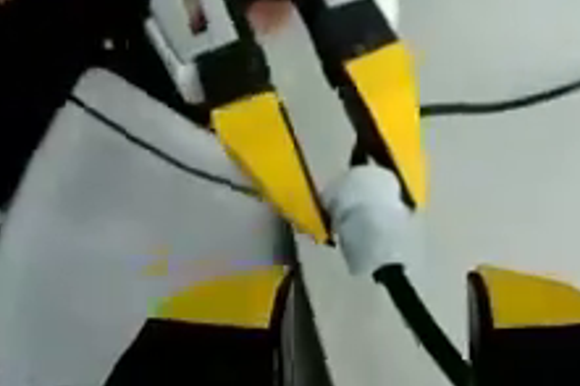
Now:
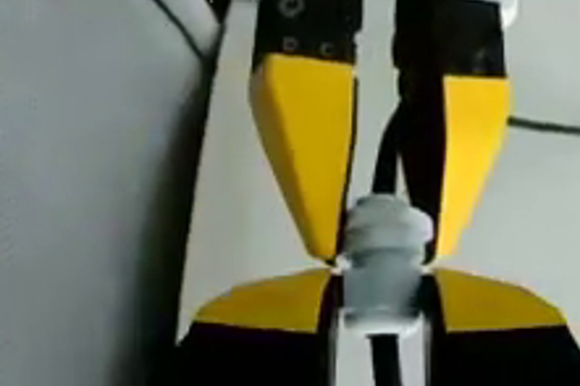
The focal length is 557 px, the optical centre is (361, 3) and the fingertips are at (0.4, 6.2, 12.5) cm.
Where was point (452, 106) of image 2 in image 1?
[361, 82]
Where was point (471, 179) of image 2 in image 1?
[406, 126]
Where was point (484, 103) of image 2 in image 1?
[387, 68]
